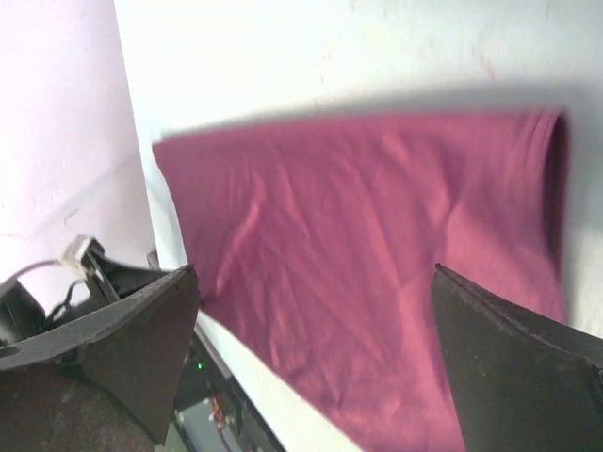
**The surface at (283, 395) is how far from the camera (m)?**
Roughly 0.419 metres.

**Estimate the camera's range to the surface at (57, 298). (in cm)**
Roughly 76.6 centimetres.

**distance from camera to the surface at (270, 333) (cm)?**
Roughly 39.6 centimetres.

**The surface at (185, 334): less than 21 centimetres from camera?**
Yep.

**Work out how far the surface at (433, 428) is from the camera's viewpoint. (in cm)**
Roughly 23.0 centimetres.

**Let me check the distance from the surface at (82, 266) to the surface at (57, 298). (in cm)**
Roughly 32.2 centimetres.

